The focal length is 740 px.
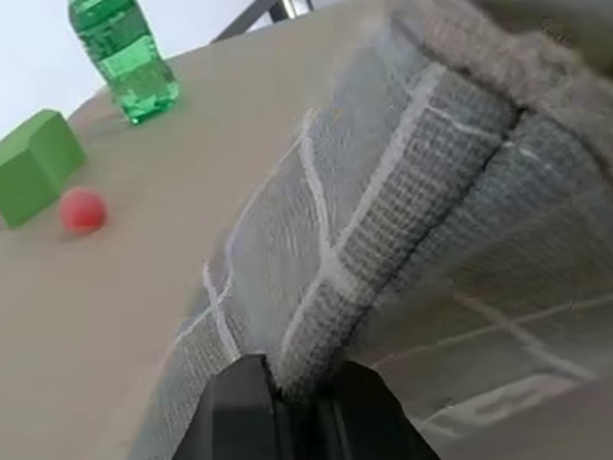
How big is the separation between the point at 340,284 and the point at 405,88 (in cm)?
1.9

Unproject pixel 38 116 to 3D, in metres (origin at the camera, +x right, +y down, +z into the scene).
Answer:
(-0.241, -0.102, 0.653)

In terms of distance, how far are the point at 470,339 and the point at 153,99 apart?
614 mm

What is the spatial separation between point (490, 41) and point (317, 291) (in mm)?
28

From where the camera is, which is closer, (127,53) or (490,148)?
(490,148)

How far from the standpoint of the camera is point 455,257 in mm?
76

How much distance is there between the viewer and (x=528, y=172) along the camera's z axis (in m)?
0.068

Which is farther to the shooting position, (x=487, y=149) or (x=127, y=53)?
(x=127, y=53)

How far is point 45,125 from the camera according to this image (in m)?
0.622

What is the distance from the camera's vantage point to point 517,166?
0.068 meters

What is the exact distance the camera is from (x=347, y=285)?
74 mm

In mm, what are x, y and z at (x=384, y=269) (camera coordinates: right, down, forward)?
(7, 4, 73)

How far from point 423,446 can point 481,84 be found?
1.29 inches

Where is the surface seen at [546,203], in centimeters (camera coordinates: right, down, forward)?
(2.2, -0.2, 7.2)

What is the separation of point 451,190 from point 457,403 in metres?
0.059

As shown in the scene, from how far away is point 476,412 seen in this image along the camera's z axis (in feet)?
0.406

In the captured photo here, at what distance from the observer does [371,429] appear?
2.76 inches

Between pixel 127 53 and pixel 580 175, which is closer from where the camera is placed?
pixel 580 175

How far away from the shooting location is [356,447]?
6.8 centimetres

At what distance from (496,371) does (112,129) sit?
25.43 inches

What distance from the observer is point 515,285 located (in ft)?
0.280
